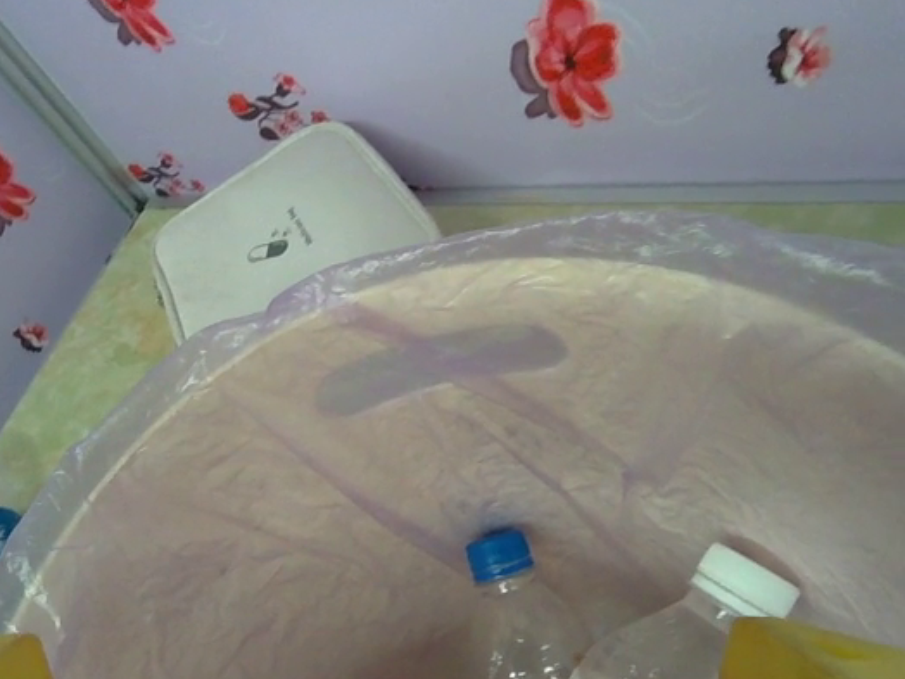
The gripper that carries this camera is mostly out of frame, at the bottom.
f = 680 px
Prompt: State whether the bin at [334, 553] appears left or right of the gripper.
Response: left

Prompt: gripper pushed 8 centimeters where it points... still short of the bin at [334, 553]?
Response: yes

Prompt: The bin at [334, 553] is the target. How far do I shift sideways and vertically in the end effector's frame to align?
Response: left 1.8 centimeters, down 11.6 centimeters

